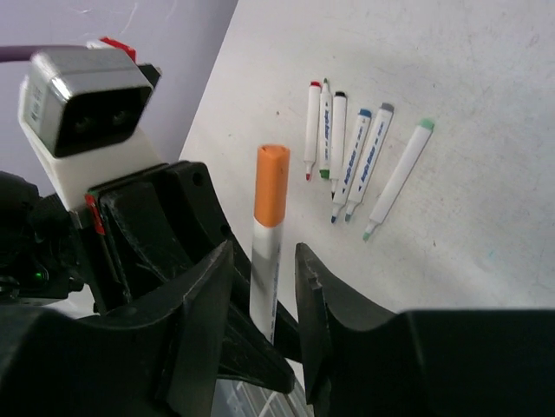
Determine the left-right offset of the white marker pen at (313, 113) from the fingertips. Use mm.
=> Right: 44 millimetres.
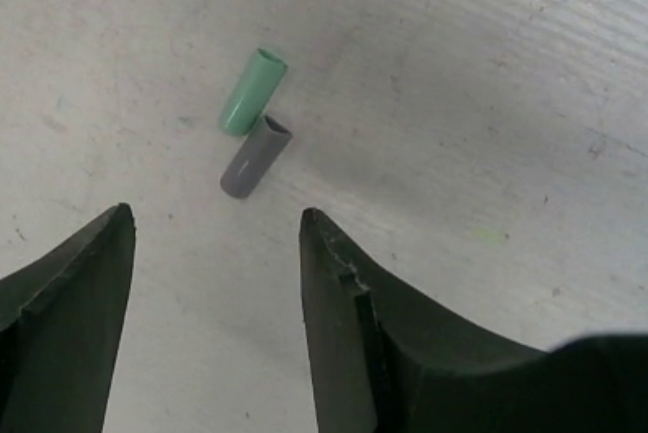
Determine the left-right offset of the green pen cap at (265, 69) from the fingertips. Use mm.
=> Right: 14 millimetres.
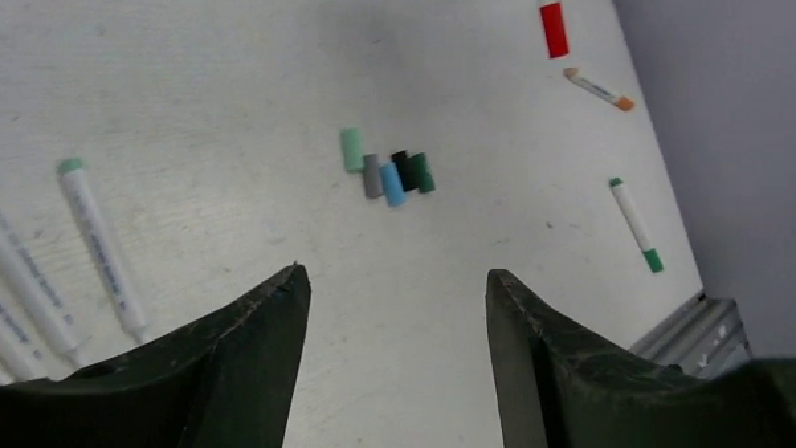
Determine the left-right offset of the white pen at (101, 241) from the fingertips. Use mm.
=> Left: 154 millimetres.
